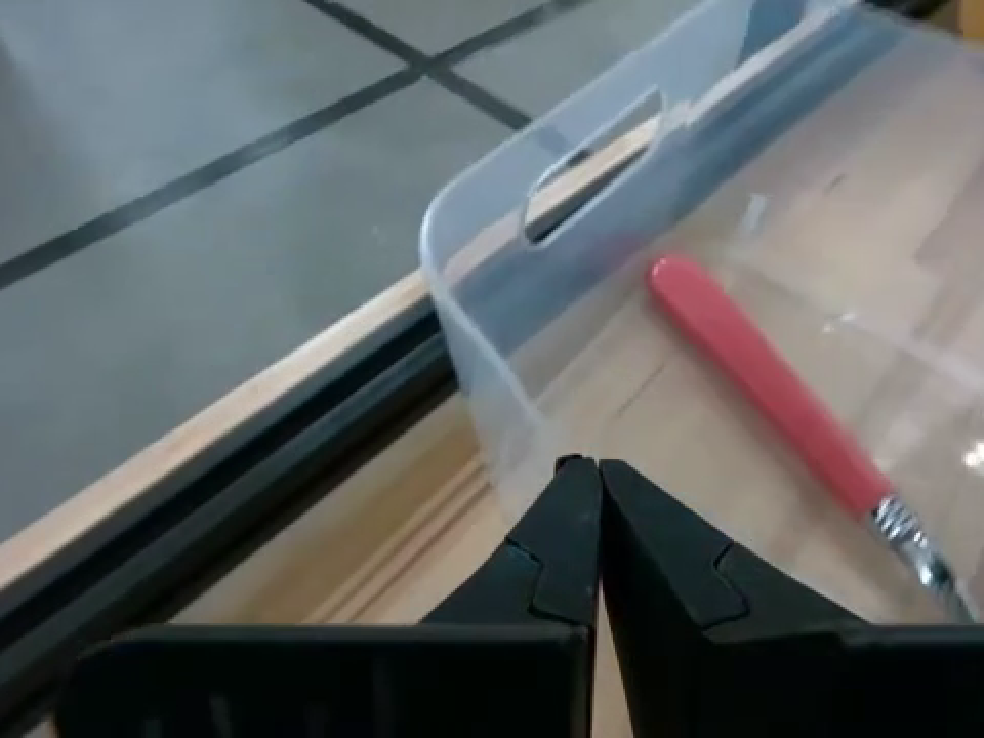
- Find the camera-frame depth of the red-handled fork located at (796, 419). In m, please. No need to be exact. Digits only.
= 0.18
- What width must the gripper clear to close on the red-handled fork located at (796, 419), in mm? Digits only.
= 14
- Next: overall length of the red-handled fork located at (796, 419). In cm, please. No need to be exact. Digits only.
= 12
